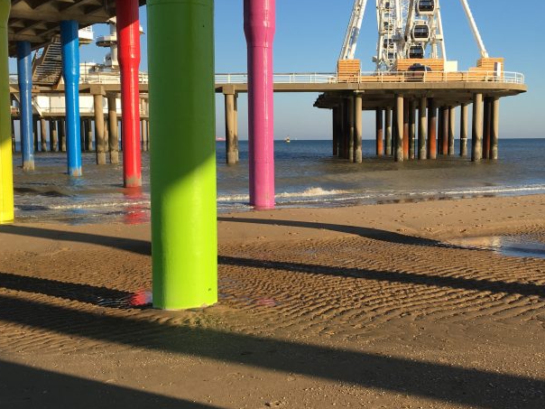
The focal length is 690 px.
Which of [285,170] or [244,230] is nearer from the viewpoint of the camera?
[244,230]

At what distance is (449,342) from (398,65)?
1306 inches

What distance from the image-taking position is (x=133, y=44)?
1743 centimetres

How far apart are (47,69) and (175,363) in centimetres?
3131

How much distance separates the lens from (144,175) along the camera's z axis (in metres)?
27.5

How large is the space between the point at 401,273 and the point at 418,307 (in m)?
1.42

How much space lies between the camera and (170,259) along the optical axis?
5.07 metres

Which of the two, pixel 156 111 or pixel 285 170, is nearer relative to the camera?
pixel 156 111

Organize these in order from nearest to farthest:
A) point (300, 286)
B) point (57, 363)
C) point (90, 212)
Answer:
1. point (57, 363)
2. point (300, 286)
3. point (90, 212)

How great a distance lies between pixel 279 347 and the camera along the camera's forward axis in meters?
4.08

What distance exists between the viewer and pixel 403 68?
35.5m

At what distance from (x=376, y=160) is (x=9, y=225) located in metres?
30.1

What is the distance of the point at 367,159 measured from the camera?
40.0 metres

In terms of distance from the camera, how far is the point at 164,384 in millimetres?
3474

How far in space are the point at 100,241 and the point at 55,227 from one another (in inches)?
63.2

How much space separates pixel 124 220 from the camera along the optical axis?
11730mm

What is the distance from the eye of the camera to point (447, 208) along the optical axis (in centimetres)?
1163

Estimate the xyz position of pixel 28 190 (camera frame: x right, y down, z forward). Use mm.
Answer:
(-6681, -395, 19141)

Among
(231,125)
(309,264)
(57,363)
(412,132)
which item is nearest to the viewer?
(57,363)

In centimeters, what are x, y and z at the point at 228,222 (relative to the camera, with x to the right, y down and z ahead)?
(-63, 26, 995)

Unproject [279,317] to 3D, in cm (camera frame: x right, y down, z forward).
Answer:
(5, 78, 482)

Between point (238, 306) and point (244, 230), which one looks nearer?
point (238, 306)

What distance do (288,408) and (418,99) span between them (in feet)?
124
